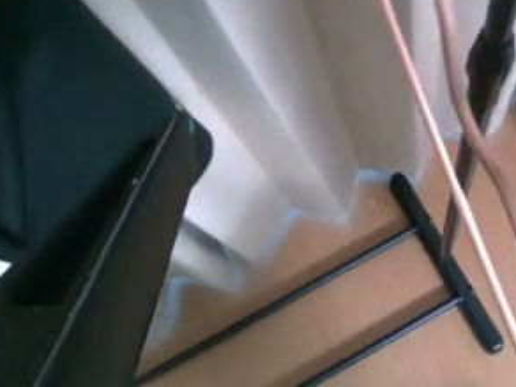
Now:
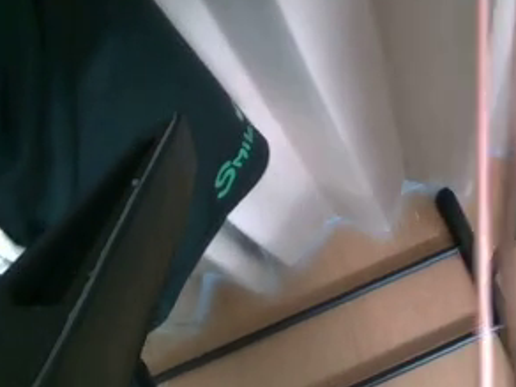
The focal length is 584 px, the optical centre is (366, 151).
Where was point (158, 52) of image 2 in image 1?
[91, 49]
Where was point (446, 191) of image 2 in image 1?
[398, 176]
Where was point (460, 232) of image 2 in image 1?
[415, 214]
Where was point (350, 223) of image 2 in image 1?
[309, 216]
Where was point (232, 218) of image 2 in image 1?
[189, 215]
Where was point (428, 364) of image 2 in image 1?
[394, 343]
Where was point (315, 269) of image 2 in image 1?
[278, 263]
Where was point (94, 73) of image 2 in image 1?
[31, 71]
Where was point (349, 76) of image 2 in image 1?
[284, 66]
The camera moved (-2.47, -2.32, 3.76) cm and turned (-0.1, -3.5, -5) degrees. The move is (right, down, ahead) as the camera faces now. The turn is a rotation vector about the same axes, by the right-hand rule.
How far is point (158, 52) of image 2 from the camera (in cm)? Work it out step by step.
Same point in image 1: (91, 49)
Lens distortion: small
With the camera's turn undone = (91, 49) rotated by (0.1, 3.5, 5) degrees = (143, 29)
Parallax in y = 29 - 52 = -23 px
Pixels from centre = 29 - 151 = -122 px
Depth = (focal length * move down - pixels from centre * move ahead) / parallax = (584 * (-2.32) - (-122) * 3.76) / (-23) = (-1354.88 - (-458.72)) / (-23) = -896.16 / (-23) = 39.0 cm
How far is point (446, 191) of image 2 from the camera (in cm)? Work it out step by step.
Same point in image 1: (398, 176)
Lens distortion: small
With the camera's turn undone = (398, 176) rotated by (0.1, 3.5, 5) degrees = (432, 179)
Parallax in x = 432 - 446 = -14 px
Pixels from centre = 432 - 366 = 66 px
Depth = (focal length * move right - pixels from centre * move ahead) / parallax = (584 * (-2.47) - 66 * 3.76) / (-14) = (-1442.48 - 248.16) / (-14) = -1690.64 / (-14) = 120.8 cm
